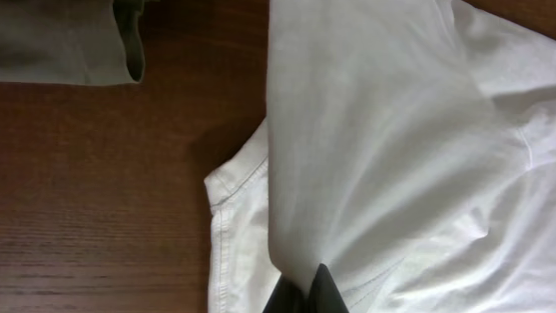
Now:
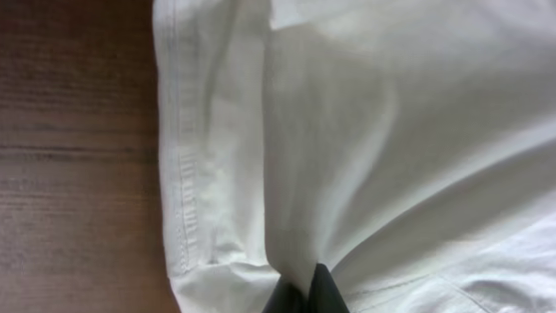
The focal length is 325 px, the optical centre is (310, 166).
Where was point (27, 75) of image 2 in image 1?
[146, 248]
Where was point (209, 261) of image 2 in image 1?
out of view
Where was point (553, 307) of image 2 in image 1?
out of view
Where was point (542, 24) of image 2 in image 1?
[423, 196]
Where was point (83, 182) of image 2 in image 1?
[163, 304]
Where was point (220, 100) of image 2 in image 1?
[242, 253]
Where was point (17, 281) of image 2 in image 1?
out of view
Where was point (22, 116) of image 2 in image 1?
[140, 269]
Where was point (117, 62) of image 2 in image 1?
[190, 238]
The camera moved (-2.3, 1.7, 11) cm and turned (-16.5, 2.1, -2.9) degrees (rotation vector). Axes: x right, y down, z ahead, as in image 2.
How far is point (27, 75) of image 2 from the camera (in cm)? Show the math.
Match in image 1: (146, 248)
Lens distortion: small
With the camera's turn undone = (146, 248) rotated by (16.5, -2.1, 2.9) degrees = (134, 145)
Disparity in x = 134 - 27 = 107 px
Pixels from centre = 134 - 310 = -176 px
Depth = (focal length * move right - pixels from centre * move ahead) / disparity = (325 * (-2.3) - (-176) * 11) / 107 = (-747.5 - (-1936)) / 107 = 1188.5 / 107 = 11.1 cm
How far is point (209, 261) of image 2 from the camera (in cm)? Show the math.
Match in image 1: out of view, so can't triangulate
Depth by eye: about 15.3 cm
